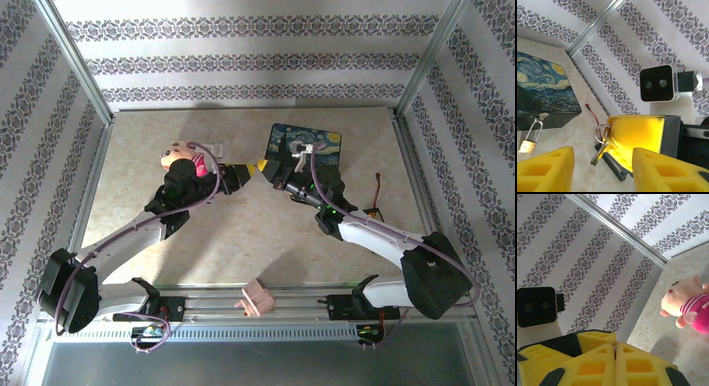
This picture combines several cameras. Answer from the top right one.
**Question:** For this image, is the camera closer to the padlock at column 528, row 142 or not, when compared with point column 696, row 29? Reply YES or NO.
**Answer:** YES.

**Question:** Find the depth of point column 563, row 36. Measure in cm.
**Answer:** 72.2 cm.

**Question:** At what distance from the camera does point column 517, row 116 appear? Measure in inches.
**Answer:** 11.3 in.

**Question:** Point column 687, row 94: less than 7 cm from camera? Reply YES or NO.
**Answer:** NO.

